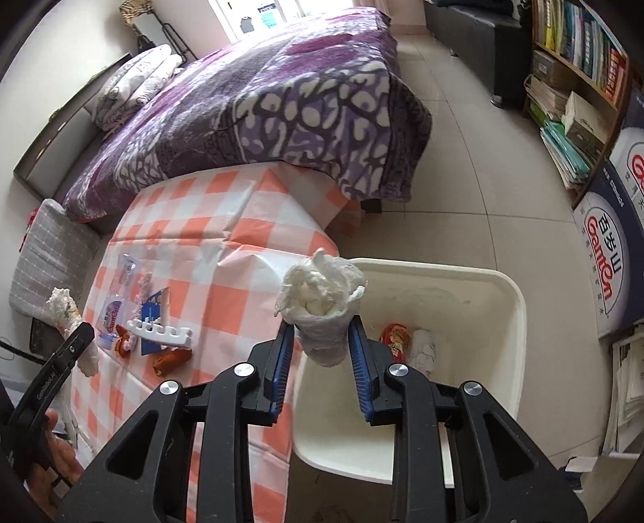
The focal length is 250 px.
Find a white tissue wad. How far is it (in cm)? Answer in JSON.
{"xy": [323, 289], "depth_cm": 10.8}
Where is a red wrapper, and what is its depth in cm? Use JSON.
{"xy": [394, 336], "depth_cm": 41.5}
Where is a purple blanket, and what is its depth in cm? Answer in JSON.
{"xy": [316, 95], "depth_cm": 33.7}
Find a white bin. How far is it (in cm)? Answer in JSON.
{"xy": [473, 311], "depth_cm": 28.3}
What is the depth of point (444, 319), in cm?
34.8
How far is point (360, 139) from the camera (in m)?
0.348
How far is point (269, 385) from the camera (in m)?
0.074
